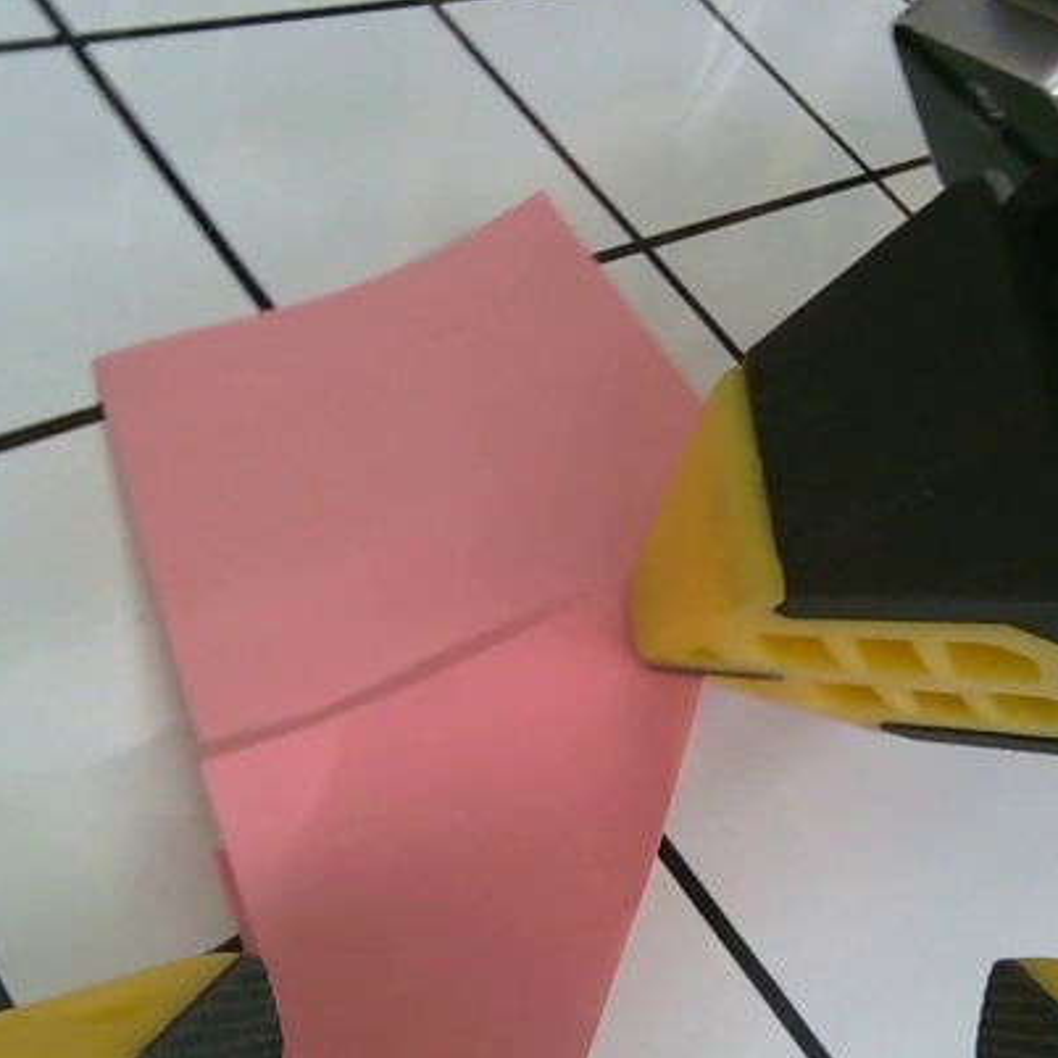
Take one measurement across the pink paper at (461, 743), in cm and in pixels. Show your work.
True size ≈ 9.3 cm
Edges: (213, 809), (699, 680)
Apparent size = sqrt((699 - 213)^2 + (809 - 680)^2) = 503 px
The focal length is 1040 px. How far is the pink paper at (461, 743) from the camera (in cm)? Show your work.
Depth = focal length * true size / apparent size = 1040 * 9.3 / 503 = 19.2 cm
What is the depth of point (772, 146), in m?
0.314
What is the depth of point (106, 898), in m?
0.155
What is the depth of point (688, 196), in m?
0.287
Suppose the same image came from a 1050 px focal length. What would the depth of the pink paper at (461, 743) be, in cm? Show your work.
Depth = focal length * true size / apparent size = 1050 * 9.3 / 503 = 19.4 cm
